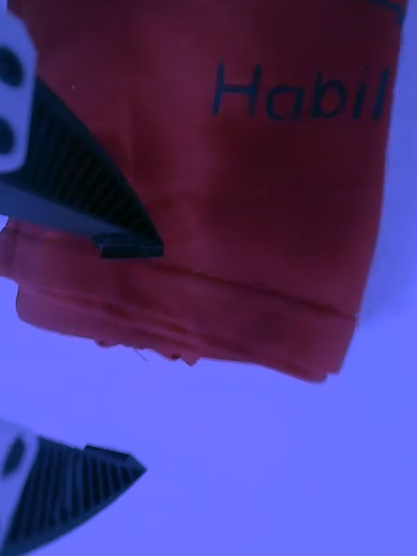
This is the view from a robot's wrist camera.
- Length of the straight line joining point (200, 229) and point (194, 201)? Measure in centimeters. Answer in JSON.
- {"answer_cm": 0.9}
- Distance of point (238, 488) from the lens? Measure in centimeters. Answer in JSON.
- {"answer_cm": 17.2}
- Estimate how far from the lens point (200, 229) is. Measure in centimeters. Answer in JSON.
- {"answer_cm": 14.0}
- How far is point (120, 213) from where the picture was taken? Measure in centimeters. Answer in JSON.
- {"answer_cm": 11.0}
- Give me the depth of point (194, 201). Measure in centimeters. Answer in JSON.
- {"answer_cm": 13.9}
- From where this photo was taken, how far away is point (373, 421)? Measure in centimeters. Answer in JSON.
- {"answer_cm": 16.0}
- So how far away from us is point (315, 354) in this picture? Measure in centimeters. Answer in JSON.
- {"answer_cm": 13.9}
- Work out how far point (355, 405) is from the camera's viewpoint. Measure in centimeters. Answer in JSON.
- {"answer_cm": 16.1}
